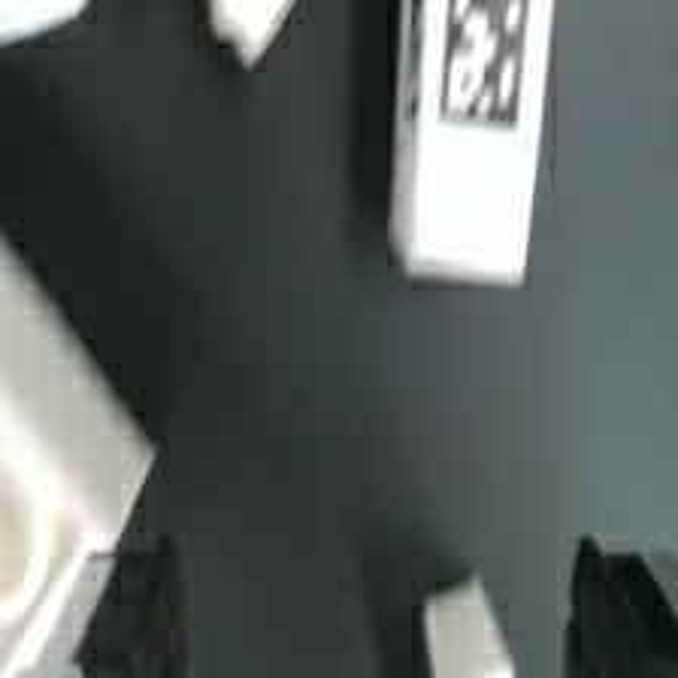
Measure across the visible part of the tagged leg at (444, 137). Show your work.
Physical size ≈ 3.6 cm
Edge pixels: (395, 134), (537, 144)
Size in the image = √((537 - 395)² + (144 - 134)²) = 142 px
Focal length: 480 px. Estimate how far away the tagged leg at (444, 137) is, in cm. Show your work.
Distance = focal length · physical size / size in the image = 480 · 3.6 / 142 = 12.2 cm
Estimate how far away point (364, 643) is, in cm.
16.7
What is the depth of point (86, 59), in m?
0.129
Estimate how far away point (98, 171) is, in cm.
13.4
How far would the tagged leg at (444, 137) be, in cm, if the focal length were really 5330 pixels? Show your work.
Distance = focal length · physical size / size in the image = 5330 · 3.6 / 142 = 135.1 cm
